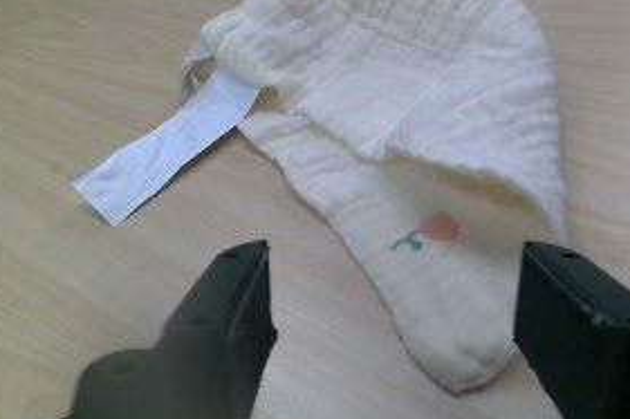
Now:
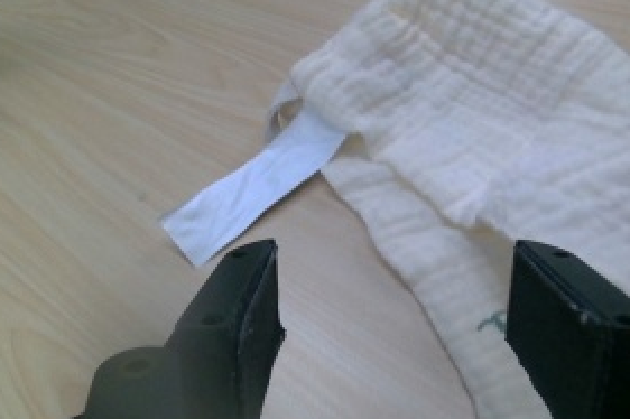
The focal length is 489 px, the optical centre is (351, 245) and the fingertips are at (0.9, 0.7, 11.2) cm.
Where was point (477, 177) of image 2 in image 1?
[388, 119]
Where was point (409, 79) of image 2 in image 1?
[320, 36]
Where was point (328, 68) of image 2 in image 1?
[238, 27]
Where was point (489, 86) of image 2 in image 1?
[396, 38]
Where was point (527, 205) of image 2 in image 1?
[429, 125]
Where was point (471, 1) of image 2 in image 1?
out of view
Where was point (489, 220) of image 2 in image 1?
[398, 148]
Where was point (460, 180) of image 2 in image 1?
[372, 122]
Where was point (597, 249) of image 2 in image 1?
[494, 156]
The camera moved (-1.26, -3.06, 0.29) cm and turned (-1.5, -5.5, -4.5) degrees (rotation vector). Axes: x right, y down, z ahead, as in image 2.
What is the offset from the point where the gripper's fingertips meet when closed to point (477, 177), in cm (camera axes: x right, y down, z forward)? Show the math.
Match in image 1: (388, 119)
Lens distortion: small
With the camera's turn undone = (388, 119) rotated by (1.5, 5.5, 4.5) degrees = (447, 109)
Disparity in y = 109 - 177 = -68 px
Pixels from centre = 109 - 245 = -136 px
Depth = (focal length · move down - pixels from centre · move ahead) / disparity = (489 · (-3.06) - (-136) · 0.29) / (-68) = (-1496.34 - (-39.44)) / (-68) = -1456.9 / (-68) = 21.4 cm
Right of the camera = (x - centre x) · depth / focal length = (477 - 351) · 21.4 / 489 = 5.5 cm
Down from the camera = (y - centre y) · depth / focal length = (177 - 245) · 21.4 / 489 = -3.0 cm
From the fingertips = (right, down, depth) - fingertips = (5.5, -3.0, 21.4) - (0.9, 0.7, 11.2) = (4.6, -3.7, 10.2) cm
Between the fingers? no
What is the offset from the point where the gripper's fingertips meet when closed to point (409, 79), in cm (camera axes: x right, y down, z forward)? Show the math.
Match in image 1: (320, 36)
Lens distortion: small
With the camera's turn undone = (320, 36) rotated by (1.5, 5.5, 4.5) degrees = (384, 21)
Disparity in y = 21 - 79 = -58 px
Pixels from centre = 21 - 245 = -224 px
Depth = (focal length · move down - pixels from centre · move ahead) / disparity = (489 · (-3.06) - (-224) · 0.29) / (-58) = (-1496.34 - (-64.96)) / (-58) = -1431.38 / (-58) = 24.7 cm
Right of the camera = (x - centre x) · depth / focal length = (409 - 351) · 24.7 / 489 = 2.9 cm
Down from the camera = (y - centre y) · depth / focal length = (79 - 245) · 24.7 / 489 = -8.4 cm
From the fingertips = (right, down, depth) - fingertips = (2.9, -8.4, 24.7) - (0.9, 0.7, 11.2) = (2.0, -9.1, 13.5) cm
Between the fingers? no
